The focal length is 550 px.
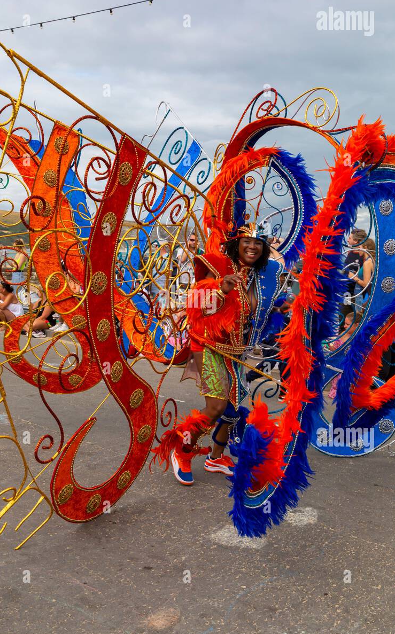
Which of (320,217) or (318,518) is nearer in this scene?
(320,217)

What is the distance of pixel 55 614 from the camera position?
2.27 meters

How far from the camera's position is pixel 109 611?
90.6 inches

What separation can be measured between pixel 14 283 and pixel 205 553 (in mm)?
1651

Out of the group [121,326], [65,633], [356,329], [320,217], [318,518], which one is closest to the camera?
[65,633]

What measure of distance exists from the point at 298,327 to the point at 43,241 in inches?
82.9

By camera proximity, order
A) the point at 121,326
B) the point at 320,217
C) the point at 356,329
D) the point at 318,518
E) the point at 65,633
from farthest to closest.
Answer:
1. the point at 121,326
2. the point at 356,329
3. the point at 318,518
4. the point at 320,217
5. the point at 65,633

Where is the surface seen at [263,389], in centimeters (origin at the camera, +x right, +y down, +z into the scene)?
(79, 87, 658)

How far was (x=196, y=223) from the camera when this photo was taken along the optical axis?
356cm

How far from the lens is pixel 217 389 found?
3460mm

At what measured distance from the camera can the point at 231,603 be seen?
2387 mm

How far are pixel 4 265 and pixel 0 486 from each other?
6677 mm

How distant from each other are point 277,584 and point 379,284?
89.3 inches

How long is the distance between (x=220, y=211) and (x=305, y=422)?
147cm

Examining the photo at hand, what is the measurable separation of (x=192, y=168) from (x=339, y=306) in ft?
10.6

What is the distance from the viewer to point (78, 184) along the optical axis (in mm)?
4857

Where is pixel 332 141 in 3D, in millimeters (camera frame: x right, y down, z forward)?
(809, -1052, 3313)

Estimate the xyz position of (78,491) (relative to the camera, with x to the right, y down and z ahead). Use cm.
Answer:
(-64, 93, 290)

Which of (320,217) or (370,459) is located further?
(370,459)

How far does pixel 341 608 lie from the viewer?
2.42 m

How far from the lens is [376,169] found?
3.05 m

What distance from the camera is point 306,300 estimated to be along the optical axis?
2562 millimetres

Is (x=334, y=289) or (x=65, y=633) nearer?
(x=65, y=633)
